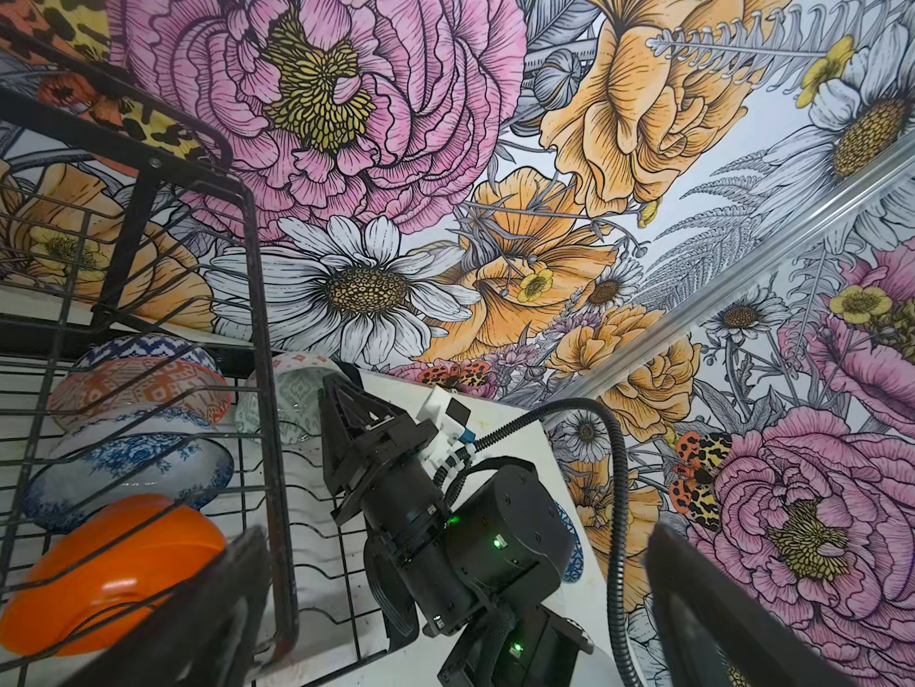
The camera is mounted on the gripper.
If we only count the gripper's forward direction, how far is the blue-white floral bowl at (194, 468) from the fingertips (centimetres)? Leave out the unit.
Answer: 18
How far must you still advance to be level with the pale green patterned bowl at (300, 402) (centimetres)? Leave out the unit.
Answer: 31
The pale green patterned bowl at (300, 402), left of the hand or right of it?
Answer: left
Should you shift left or right to be lined up with the blue-white floral bowl at (194, 468)?
Answer: left
